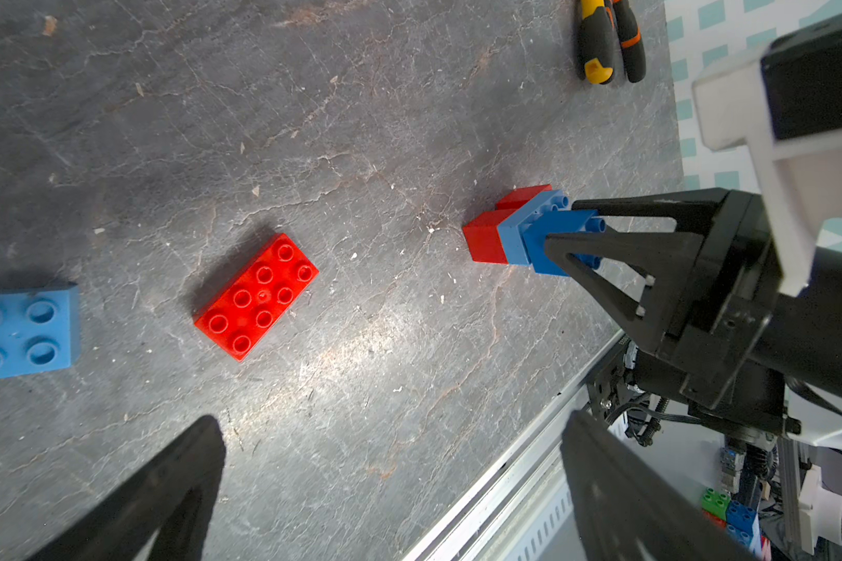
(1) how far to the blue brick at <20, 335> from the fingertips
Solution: Approx. 16.0 cm.
